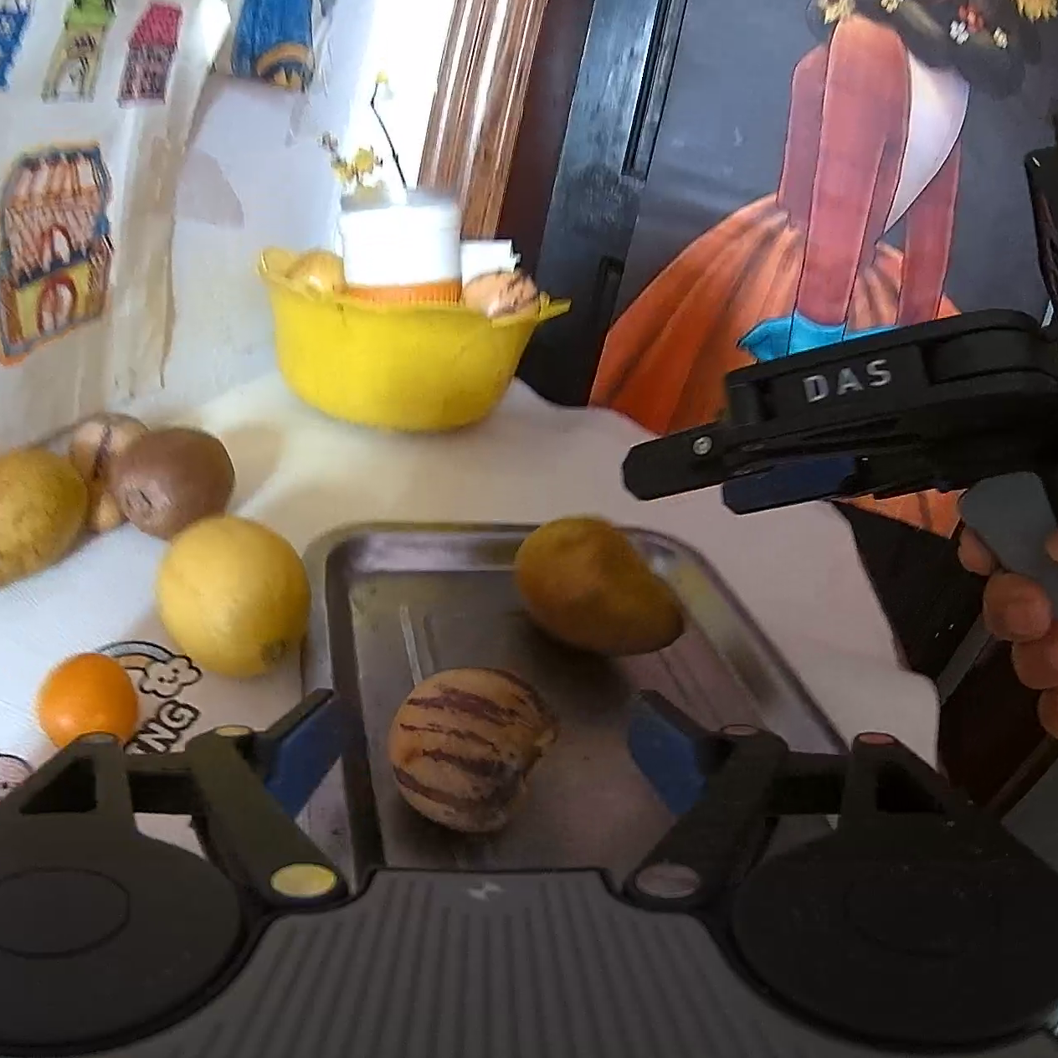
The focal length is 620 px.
If the fingers spread to 21 mm, is the striped fruit near (468, 738) too wide for them?
=> yes
is the yellow bowl near (375, 364) down or up from the striped fruit near (468, 738) in the frame
=> up
is the metal tray near (407, 603) closer to the camera than the striped fruit near (468, 738) or farther? one word please
=> farther
Regarding the picture, is the metal tray near (407, 603) down or up from the yellow bowl near (375, 364)?
=> down
Is the yellow bowl near (375, 364) a place that the striped fruit near (468, 738) reaches by moving closer to the camera or farther from the camera?
=> farther
